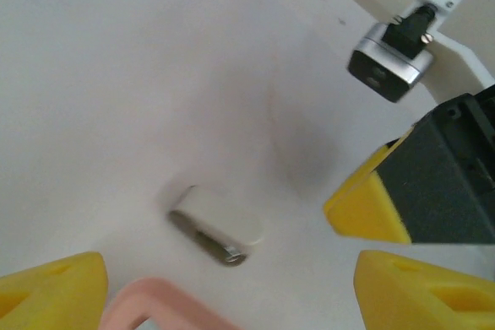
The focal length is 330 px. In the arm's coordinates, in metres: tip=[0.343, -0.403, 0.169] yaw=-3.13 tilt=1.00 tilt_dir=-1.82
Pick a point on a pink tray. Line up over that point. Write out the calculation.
Pink tray: pixel (154, 299)
Going straight down, the gripper lands at: (147, 301)
Error right in the image ≈ 0.004 m
Error up in the image ≈ 0.001 m
Image right, in the arm's axes = (cos(yaw), sin(yaw)) = (cos(-3.13), sin(-3.13)) = (-1.000, -0.012)
Image up, in the arm's axes = (-sin(yaw), cos(yaw)) = (0.012, -1.000)
Move = error right * image right + error up * image up = 0.004 * (-1.000, -0.012) + 0.001 * (0.012, -1.000) = (-0.004, -0.001) m
Goal = tip + move = (0.343, -0.403) + (-0.004, -0.001) = (0.339, -0.404) m
Distance to move = sqrt((-0.004)^2 + (-0.001)^2) = 0.004 m
Lined up to begin with (within 0.02 m)? 0.004 < 0.02, so yes
